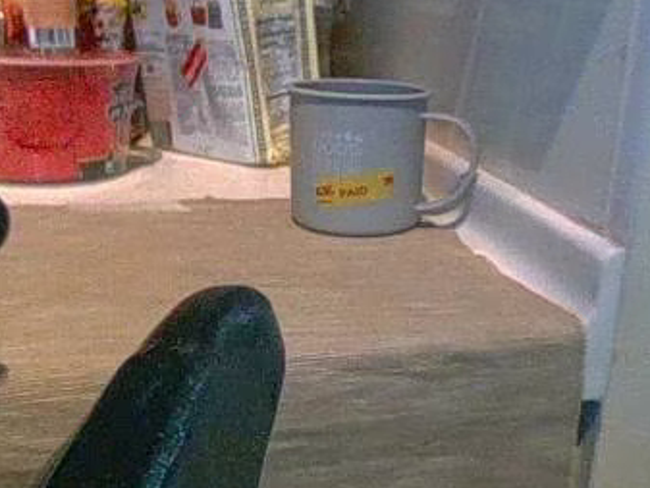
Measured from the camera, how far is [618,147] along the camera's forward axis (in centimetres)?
32.3

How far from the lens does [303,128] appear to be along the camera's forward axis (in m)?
0.439

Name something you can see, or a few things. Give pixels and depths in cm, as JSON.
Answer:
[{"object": "red tub", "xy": [47, 105], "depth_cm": 53.2}]

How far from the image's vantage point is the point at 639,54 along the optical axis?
306 mm

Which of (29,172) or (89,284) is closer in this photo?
(89,284)

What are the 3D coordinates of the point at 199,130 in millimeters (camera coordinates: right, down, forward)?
(-99, -92, 643)

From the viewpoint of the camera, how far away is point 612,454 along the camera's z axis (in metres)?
0.355

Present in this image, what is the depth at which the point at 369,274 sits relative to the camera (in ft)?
1.266

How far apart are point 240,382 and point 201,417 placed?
0.050 ft

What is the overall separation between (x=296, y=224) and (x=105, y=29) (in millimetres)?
300

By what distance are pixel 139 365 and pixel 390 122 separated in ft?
1.175

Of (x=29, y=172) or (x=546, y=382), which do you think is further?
(x=29, y=172)

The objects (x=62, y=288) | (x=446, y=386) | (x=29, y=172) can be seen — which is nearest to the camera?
(x=446, y=386)

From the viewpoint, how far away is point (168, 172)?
59.6cm

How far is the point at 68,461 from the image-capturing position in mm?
68

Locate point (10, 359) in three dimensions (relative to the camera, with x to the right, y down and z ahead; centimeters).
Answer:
(-11.2, 4.2, 29.5)

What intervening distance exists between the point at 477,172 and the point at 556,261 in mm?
114

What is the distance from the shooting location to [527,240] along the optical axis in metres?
0.386
